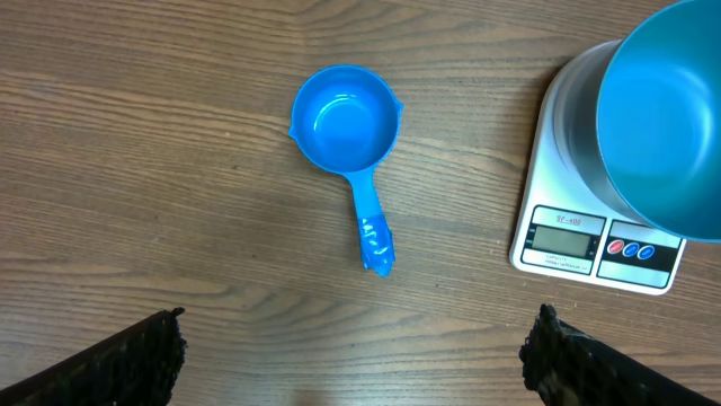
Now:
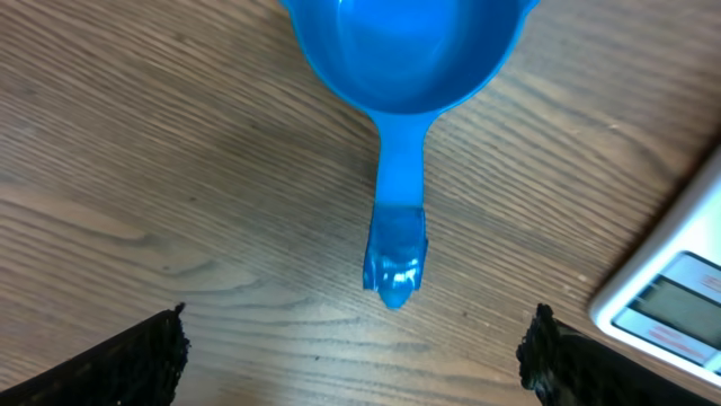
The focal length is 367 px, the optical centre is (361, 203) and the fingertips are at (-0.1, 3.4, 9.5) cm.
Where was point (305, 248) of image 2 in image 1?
[327, 269]
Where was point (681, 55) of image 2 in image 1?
[492, 110]
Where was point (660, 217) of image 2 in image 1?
[522, 192]
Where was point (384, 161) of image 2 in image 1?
[356, 195]
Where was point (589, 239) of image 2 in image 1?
[491, 217]
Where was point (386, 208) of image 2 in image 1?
[362, 219]
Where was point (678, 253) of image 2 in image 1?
[534, 207]
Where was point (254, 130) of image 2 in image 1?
[282, 205]
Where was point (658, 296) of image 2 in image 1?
[537, 236]
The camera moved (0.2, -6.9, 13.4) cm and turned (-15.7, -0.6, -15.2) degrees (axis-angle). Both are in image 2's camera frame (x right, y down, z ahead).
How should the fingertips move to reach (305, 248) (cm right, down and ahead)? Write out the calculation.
Same point in image 1: (327, 269)
Lens distortion: small
Corrected for the turn = (327, 269) rotated by (15.7, 0.6, 15.2) degrees = (328, 158)
Parallax in y = 158 - 248 = -90 px
Pixels from centre = 158 - 203 = -45 px
Depth = (focal length * move down - pixels from centre * move ahead) / parallax = (367 * (-6.9) - (-45) * 13.4) / (-90) = (-2532.3 - (-603)) / (-90) = -1929.3 / (-90) = 21.4 cm
Right of the camera = (x - centre x) * depth / focal length = (305 - 361) * 21.4 / 367 = -3.3 cm
Down from the camera = (y - centre y) * depth / focal length = (248 - 203) * 21.4 / 367 = 2.6 cm
From the fingertips = (right, down, depth) - fingertips = (-3.3, 2.6, 21.4) - (-0.1, 3.4, 9.5) = (-3.2, -0.8, 11.9) cm
Between the fingers? no
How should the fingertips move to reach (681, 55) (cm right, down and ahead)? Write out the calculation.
Same point in image 1: (492, 110)
Lens distortion: small
Corrected for the turn = (492, 110) rotated by (15.7, 0.6, 15.2) degrees = (546, 37)
Parallax in x = 546 - 681 = -135 px
Pixels from centre = 546 - 361 = 185 px
Depth = (focal length * move right - pixels from centre * move ahead) / parallax = (367 * 0.2 - 185 * 13.4) / (-135) = (73.4 - 2479) / (-135) = -2405.6 / (-135) = 17.8 cm
Right of the camera ~ 15.7 cm
Down from the camera ~ -7.3 cm
From the fingertips = (right, down, depth) - fingertips = (15.7, -7.3, 17.8) - (-0.1, 3.4, 9.5) = (15.8, -10.7, 8.3) cm
Between the fingers? no
